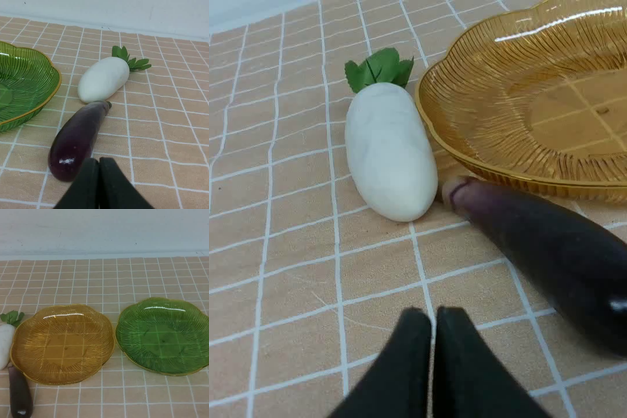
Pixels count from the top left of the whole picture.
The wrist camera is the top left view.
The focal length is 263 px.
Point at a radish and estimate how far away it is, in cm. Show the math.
Pixel: (104, 79)
Edges: (100, 59), (120, 87)
Apparent span = sqrt((120 - 100)^2 + (87 - 59)^2) = 34 px
Actual span ≈ 5.7 cm
Depth = focal length * actual span / apparent span = 263 * 5.7 / 34 = 44.1 cm
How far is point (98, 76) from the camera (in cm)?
40.7
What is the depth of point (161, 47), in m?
0.666
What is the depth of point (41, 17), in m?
0.745
